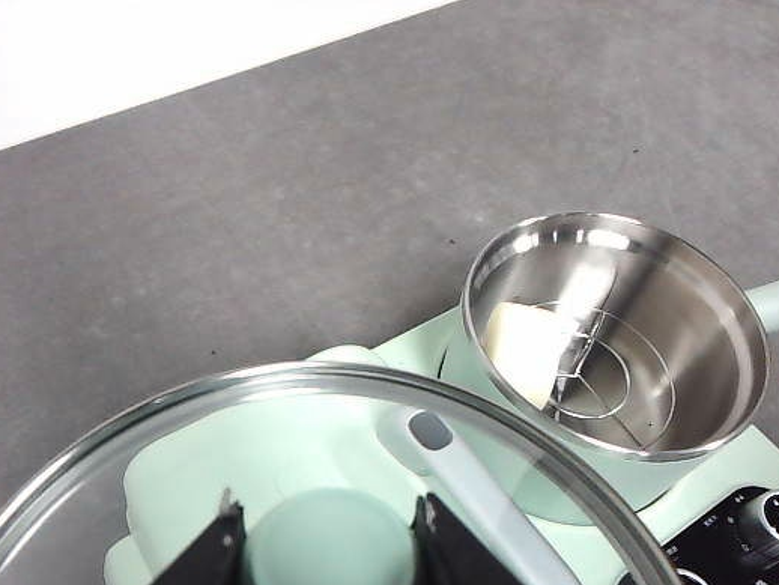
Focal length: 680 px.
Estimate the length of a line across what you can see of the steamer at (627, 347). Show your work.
Physical size ≈ 15.4 cm
Edges: (471, 269), (754, 411)
Apparent size = √((754 − 471)² + (411 − 269)²) = 317 px
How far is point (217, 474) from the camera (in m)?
0.199
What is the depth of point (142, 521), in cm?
20.7
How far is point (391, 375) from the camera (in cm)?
18.8
